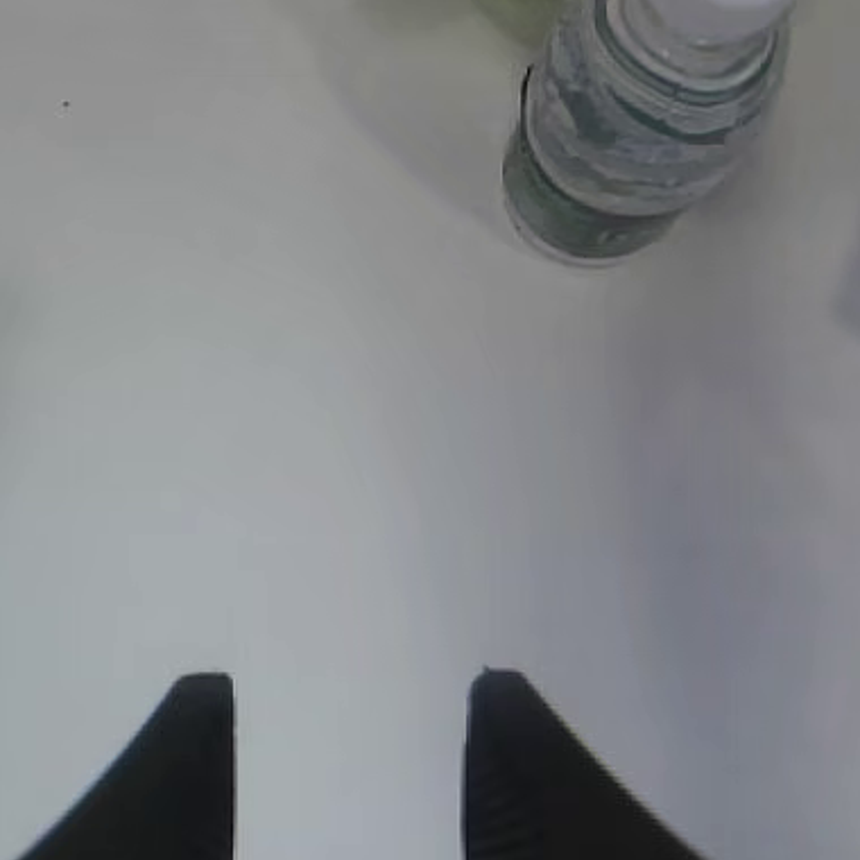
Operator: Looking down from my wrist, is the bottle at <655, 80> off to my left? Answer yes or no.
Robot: No
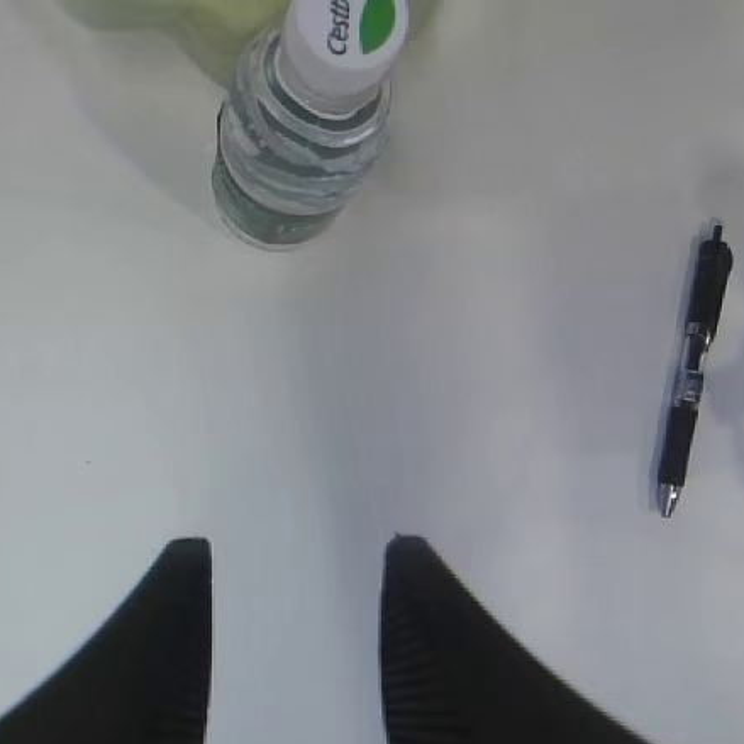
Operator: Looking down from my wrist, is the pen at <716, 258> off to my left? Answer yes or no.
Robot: No
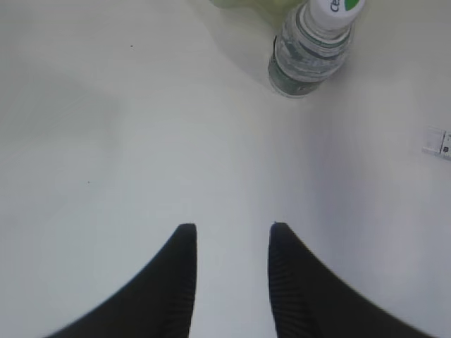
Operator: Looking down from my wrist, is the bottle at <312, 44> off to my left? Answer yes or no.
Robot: No
